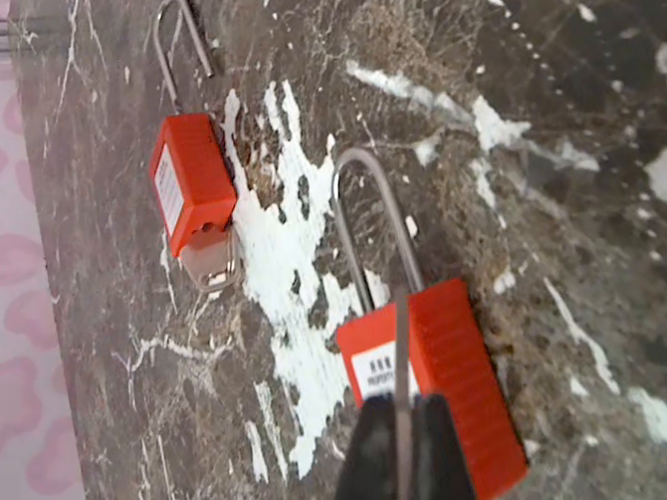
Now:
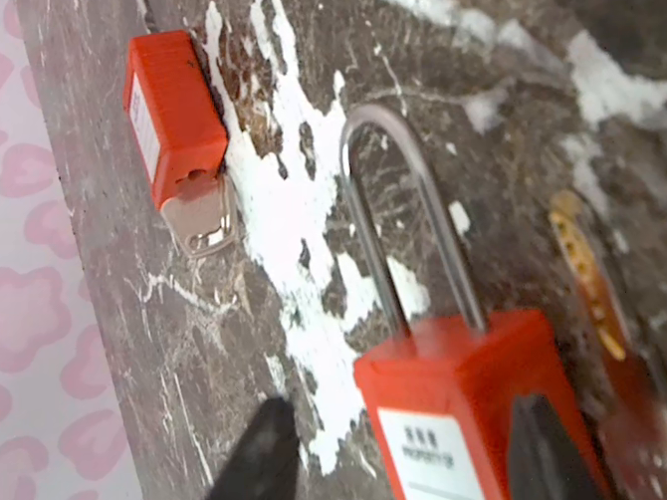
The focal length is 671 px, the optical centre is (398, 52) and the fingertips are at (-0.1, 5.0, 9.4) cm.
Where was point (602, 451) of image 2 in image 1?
[496, 369]
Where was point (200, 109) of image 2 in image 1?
[216, 174]
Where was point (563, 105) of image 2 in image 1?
[471, 141]
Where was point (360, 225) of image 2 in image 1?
[343, 245]
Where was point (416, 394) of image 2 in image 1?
[379, 333]
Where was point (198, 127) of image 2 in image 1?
[214, 188]
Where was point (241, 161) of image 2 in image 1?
[246, 216]
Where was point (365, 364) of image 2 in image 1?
[346, 328]
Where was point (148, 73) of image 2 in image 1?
[178, 143]
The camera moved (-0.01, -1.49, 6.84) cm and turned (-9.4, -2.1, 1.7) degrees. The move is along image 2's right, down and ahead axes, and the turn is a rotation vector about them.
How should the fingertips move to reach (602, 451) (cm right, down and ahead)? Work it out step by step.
Match in image 1: (496, 369)
Lens distortion: small
Without the rotation = (496, 369) rotated by (9.4, 2.1, -1.7) degrees = (522, 241)
Parallax in y = 241 - 451 = -210 px
Pixels from centre = 241 - 52 = 189 px
Depth = (focal length × move down - pixels from centre × move ahead) / parallax = (671 × (-1.49) - 189 × 6.84) / (-210) = (-999.79 - 1292.76) / (-210) = -2292.55 / (-210) = 10.9 cm
Right of the camera ≈ 3.3 cm
Down from the camera ≈ 6.1 cm
Offset = (right, down, depth) - fingertips = (3.3, 6.1, 10.9) - (-0.1, 5.0, 9.4) = (3.4, 1.1, 1.5) cm
Would the fingertips close on that exact spot? maybe
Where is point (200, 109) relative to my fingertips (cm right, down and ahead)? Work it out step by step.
Match in image 1: (216, 174)
Lens distortion: small
Without the rotation = (216, 174) rotated by (9.4, 2.1, -1.7) degrees = (247, 67)
Parallax in x = 247 - 200 = 47 px
Pixels from centre = 247 - 398 = -151 px
Depth = (focal length × move right - pixels from centre × move ahead) / parallax = (671 × (-0.01) - (-151) × 6.84) / 47 = (-6.71 - (-1032.84)) / 47 = 1026.13 / 47 = 21.8 cm
Right of the camera = (x - centre x) × depth / focal length = (200 - 398) × 21.8 / 671 = -6.4 cm
Down from the camera = (y - centre y) × depth / focal length = (109 - 52) × 21.8 / 671 = 1.9 cm
Offset = (right, down, depth) - fingertips = (-6.4, 1.9, 21.8) - (-0.1, 5.0, 9.4) = (-6.3, -3.1, 12.4) cm
Would the fingertips close on that exact spot? no
